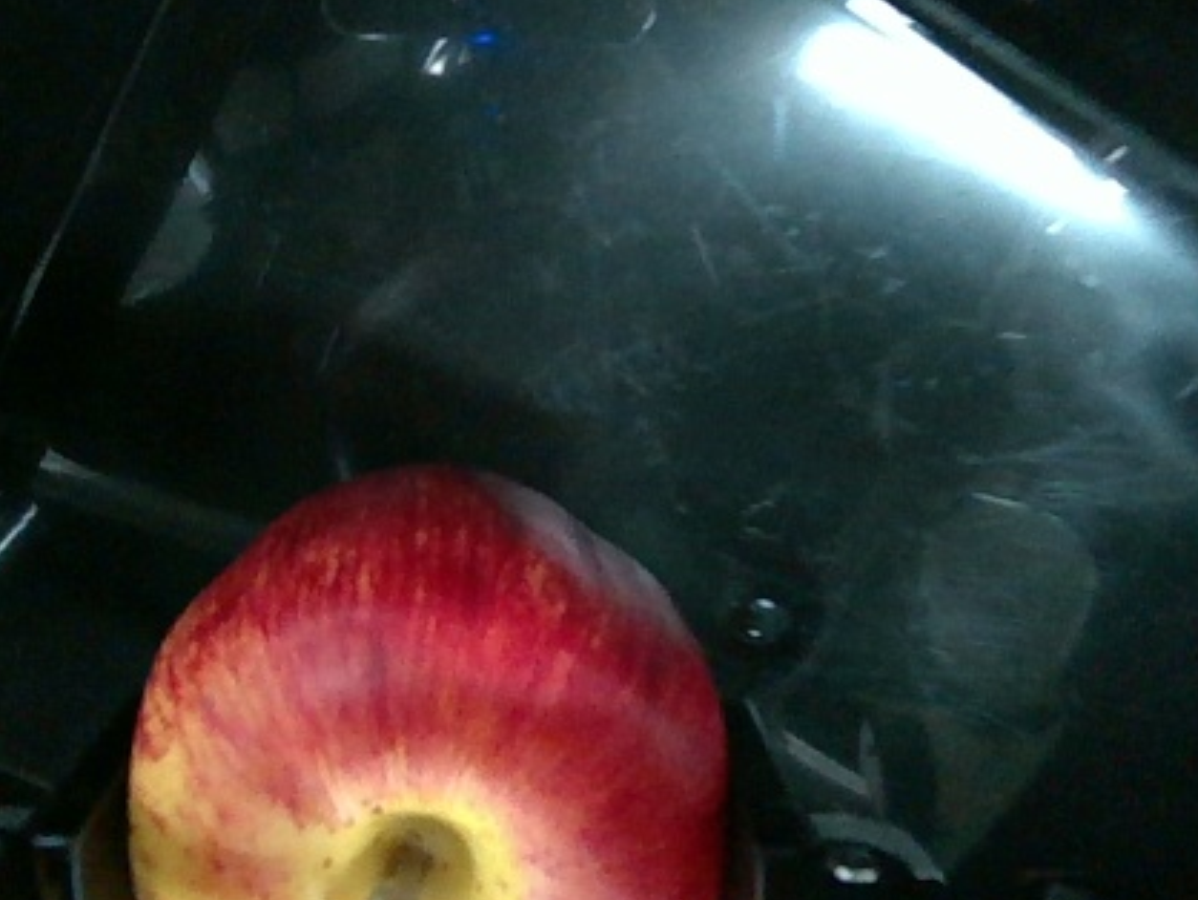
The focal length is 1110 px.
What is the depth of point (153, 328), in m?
0.196
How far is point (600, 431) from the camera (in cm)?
20.3
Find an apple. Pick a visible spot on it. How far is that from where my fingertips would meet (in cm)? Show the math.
Where the fingertips would meet: pixel (438, 776), depth ≈ 16.4 cm
Apple: pixel (428, 760), depth ≈ 11.8 cm
Forward = object depth − fingertip depth = 11.8 − 16.4 = -4.6 cm
Right of the fingertips ≈ 0.2 cm
Down from the fingertips ≈ -1.9 cm
Straight-line distance = √(forward² + right² + down²) = √((-4.6)² + 0.2² + (-1.9)²) = 5.0 cm
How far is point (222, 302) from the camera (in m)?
0.195
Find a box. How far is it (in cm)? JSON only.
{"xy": [786, 316], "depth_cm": 19.7}
